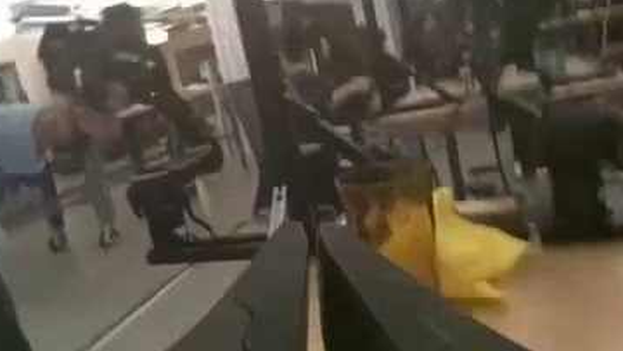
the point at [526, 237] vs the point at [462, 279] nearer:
The point at [462, 279]
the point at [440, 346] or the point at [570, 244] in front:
The point at [440, 346]
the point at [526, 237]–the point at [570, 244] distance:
5.0 cm
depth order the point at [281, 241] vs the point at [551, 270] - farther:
The point at [551, 270]
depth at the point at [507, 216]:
80.1 cm
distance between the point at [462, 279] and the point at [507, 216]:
22.7 cm
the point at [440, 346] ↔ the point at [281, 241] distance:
4.0 cm
